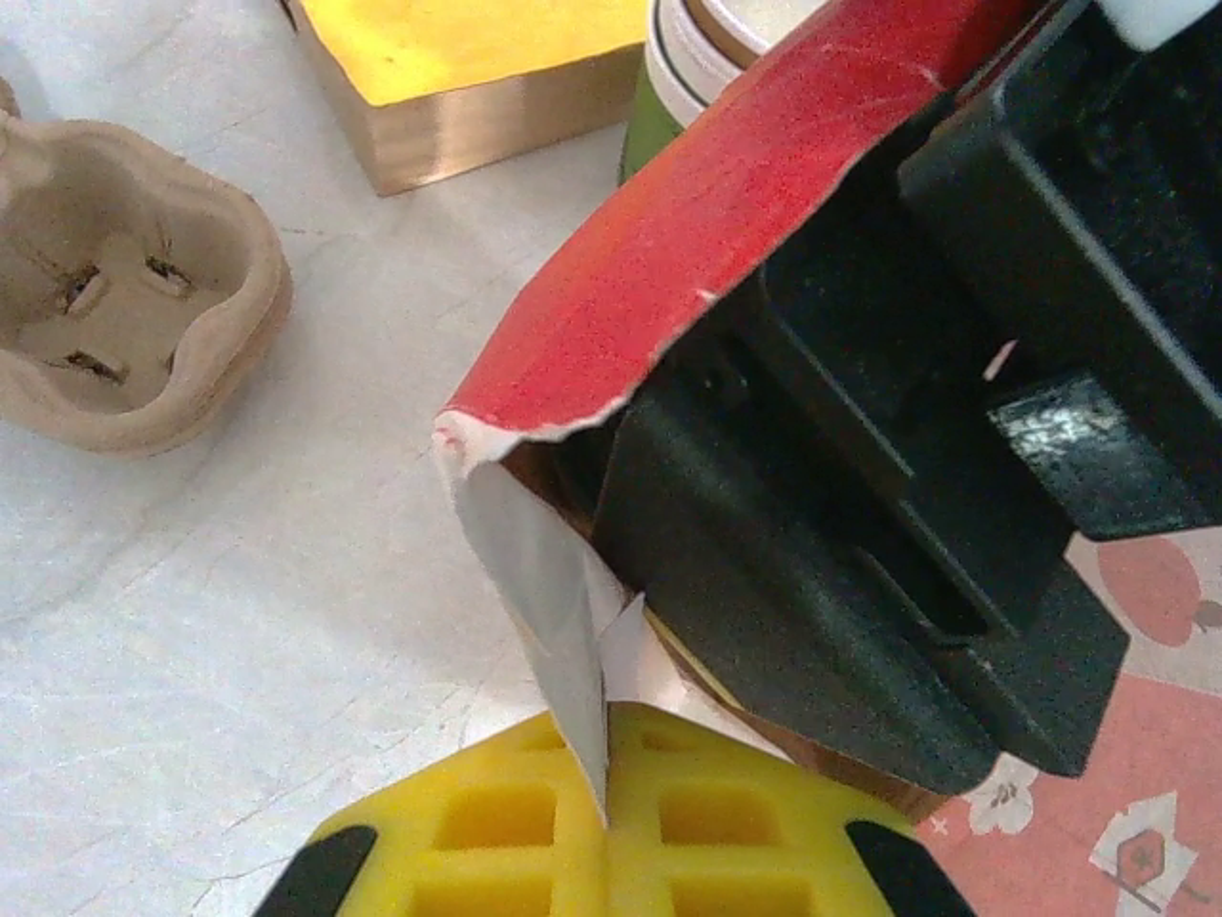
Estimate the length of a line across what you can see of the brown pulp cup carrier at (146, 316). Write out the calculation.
Physical size ≈ 11.2 cm
Edges: (146, 140), (146, 453)
Apparent size = 453 − 140 = 313 px
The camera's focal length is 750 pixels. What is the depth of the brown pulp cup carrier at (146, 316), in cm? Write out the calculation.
Depth = focal length × physical size ÷ apparent size = 750 × 11.2 ÷ 313 = 26.8 cm
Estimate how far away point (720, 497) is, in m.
0.080
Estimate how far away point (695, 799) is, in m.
0.071
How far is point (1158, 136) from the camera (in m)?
0.067
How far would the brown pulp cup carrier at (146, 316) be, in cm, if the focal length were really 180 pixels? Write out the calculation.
Depth = focal length × physical size ÷ apparent size = 180 × 11.2 ÷ 313 = 6.4 cm
